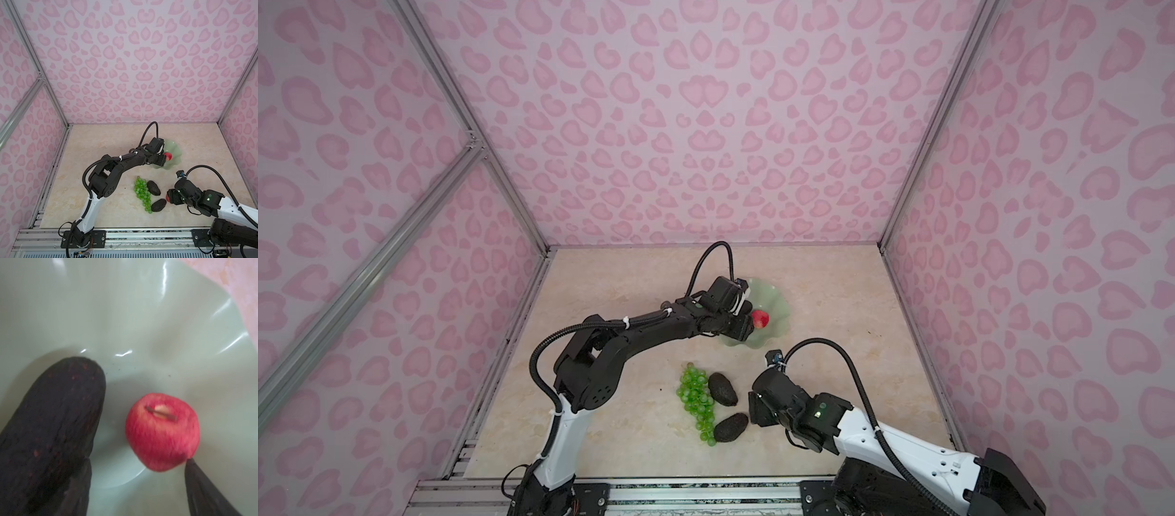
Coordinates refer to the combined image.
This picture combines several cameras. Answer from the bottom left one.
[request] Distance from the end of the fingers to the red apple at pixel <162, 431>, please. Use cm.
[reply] I estimate 2.7 centimetres.
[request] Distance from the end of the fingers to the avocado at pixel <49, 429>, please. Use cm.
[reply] I estimate 5.5 centimetres.
